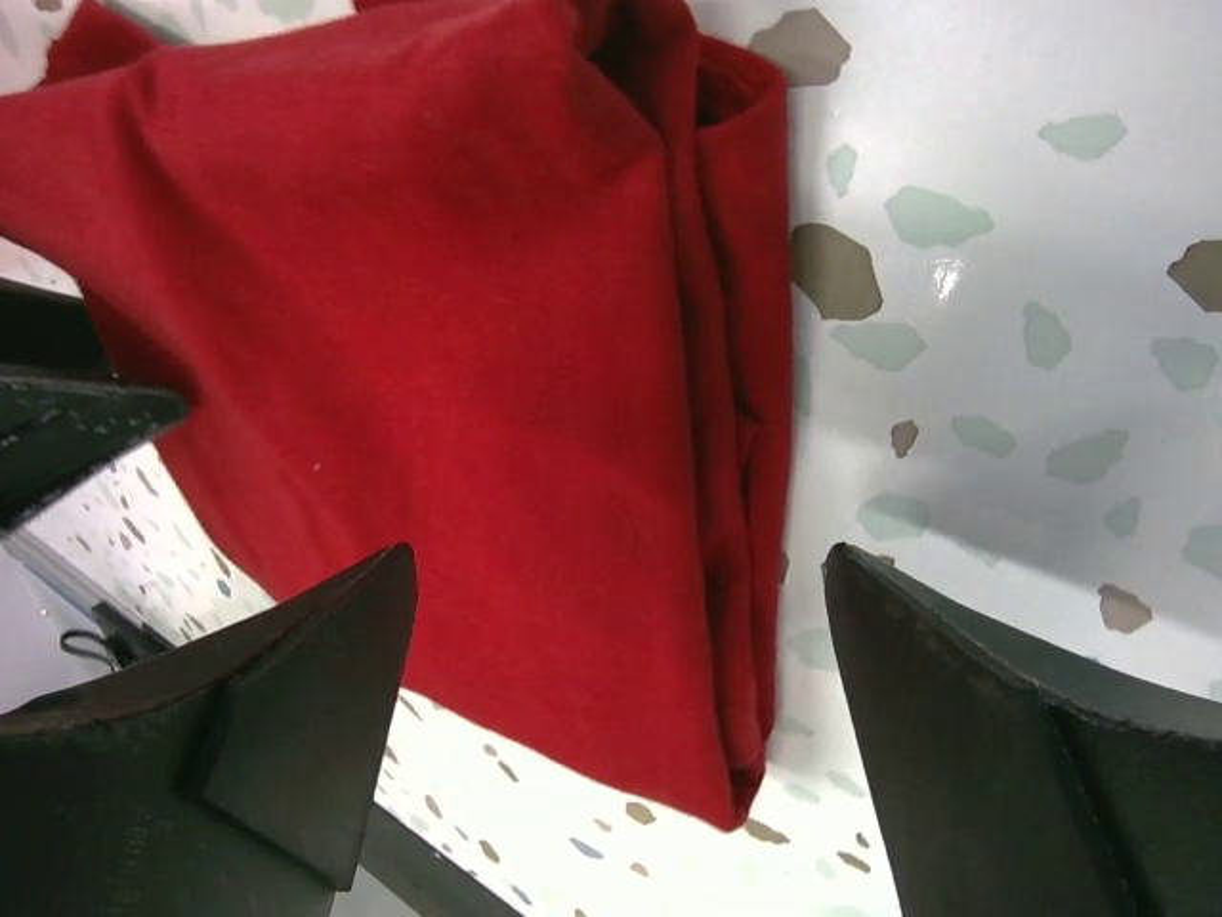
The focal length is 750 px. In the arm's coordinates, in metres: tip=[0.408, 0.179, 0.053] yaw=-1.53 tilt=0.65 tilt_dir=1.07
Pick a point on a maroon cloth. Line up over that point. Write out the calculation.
Maroon cloth: at (447, 253)
Where the gripper would land: (657, 524)
Error right in the image: about -0.048 m
Error up in the image: about 0.051 m
Image right, in the arm's axes = (cos(yaw), sin(yaw)) = (cos(-1.53), sin(-1.53)) = (0.041, -0.999)
Image up, in the arm's axes = (-sin(yaw), cos(yaw)) = (0.999, 0.041)
Move = error right * image right + error up * image up = -0.048 * (0.041, -0.999) + 0.051 * (0.999, 0.041) = (0.049, 0.050) m
New position = tip + move = (0.408, 0.179) + (0.049, 0.050) = (0.457, 0.229) m
Length of the move = sqrt(0.049^2 + 0.050^2) = 0.070 m
Lined up before the move (within 0.02 m)? 0.070 >= 0.02, so no
